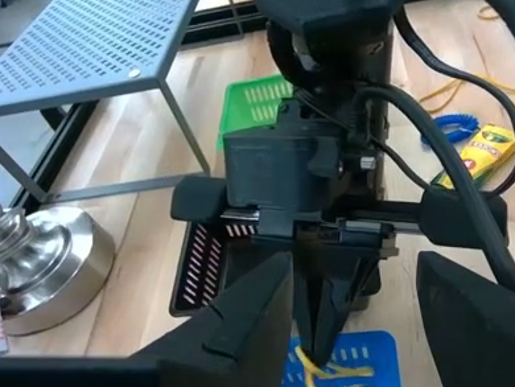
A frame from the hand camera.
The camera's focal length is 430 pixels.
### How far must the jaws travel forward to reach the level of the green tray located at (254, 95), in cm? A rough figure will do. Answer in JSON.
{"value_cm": 41}

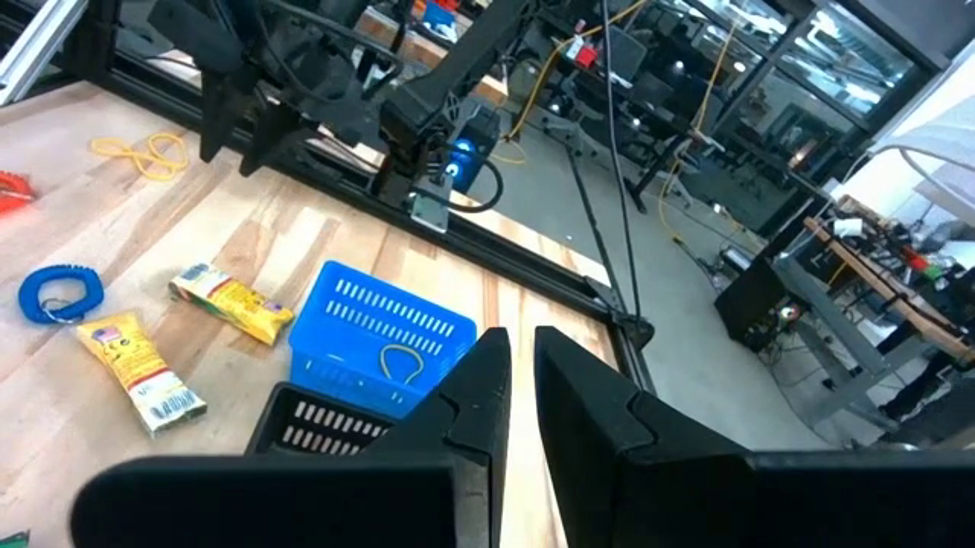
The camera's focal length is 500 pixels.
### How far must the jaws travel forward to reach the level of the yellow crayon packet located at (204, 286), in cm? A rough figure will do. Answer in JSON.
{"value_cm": 27}

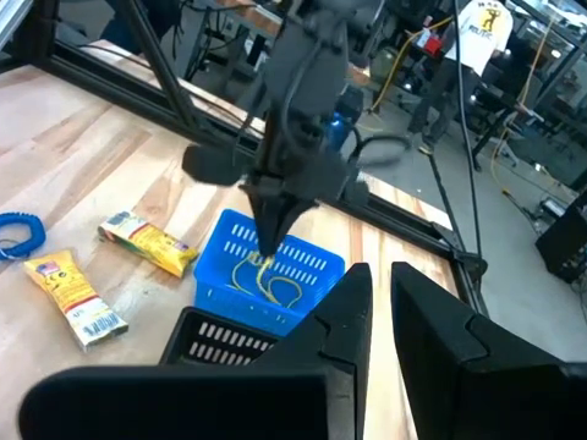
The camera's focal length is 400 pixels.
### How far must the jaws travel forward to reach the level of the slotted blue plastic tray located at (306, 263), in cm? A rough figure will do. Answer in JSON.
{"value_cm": 33}

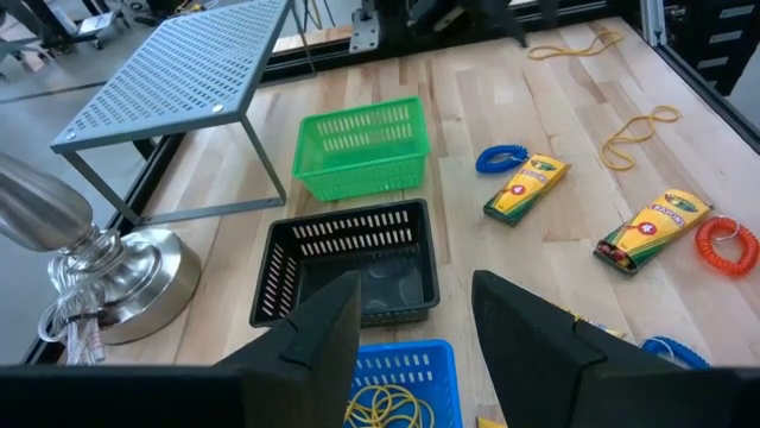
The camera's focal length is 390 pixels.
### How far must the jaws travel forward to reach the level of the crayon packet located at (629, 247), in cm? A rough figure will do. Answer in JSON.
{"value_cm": 20}

